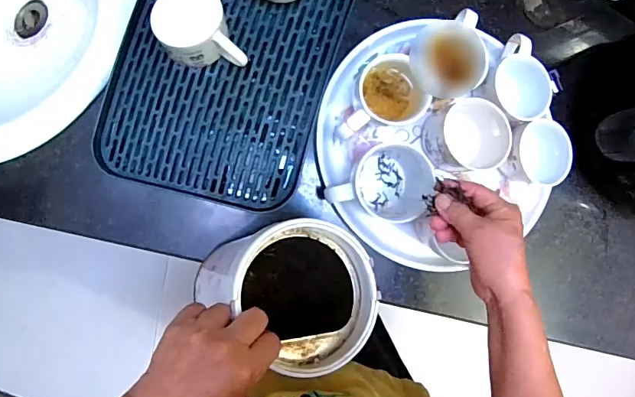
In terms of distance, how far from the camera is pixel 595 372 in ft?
4.39

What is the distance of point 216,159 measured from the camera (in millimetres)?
535

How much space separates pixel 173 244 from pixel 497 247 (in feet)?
1.21

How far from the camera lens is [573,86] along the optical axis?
1.900 ft

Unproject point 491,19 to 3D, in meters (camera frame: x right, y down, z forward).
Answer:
(0.228, -0.251, 0.574)

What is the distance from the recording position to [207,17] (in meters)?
0.44

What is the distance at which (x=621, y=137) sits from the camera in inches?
20.86

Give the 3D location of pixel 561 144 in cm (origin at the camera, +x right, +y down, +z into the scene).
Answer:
(29.7, -7.8, 52.4)

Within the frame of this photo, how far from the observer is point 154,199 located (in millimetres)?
537

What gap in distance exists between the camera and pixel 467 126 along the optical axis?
49.8 cm

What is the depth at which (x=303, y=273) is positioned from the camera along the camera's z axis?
1.631 ft

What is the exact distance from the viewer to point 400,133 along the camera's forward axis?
565mm

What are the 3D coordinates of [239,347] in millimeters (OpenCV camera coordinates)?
(-55, 103, 313)

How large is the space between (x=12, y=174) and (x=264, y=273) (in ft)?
1.20
